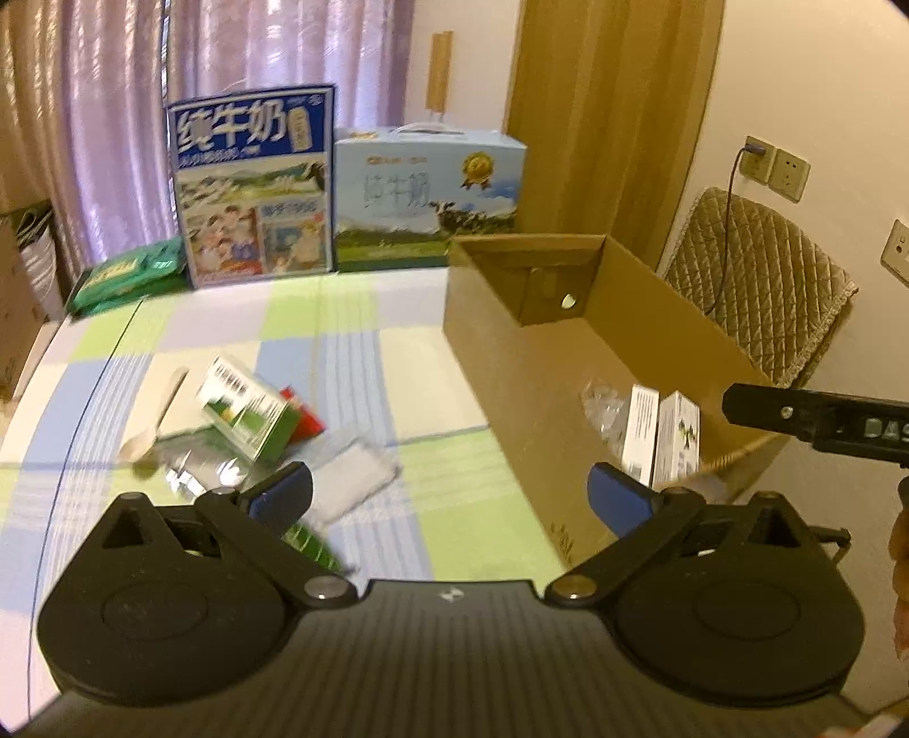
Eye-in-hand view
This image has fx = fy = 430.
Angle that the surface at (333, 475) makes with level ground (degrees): 0
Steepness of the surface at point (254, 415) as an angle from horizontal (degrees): 34
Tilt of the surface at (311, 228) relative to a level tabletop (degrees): 89
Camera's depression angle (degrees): 41
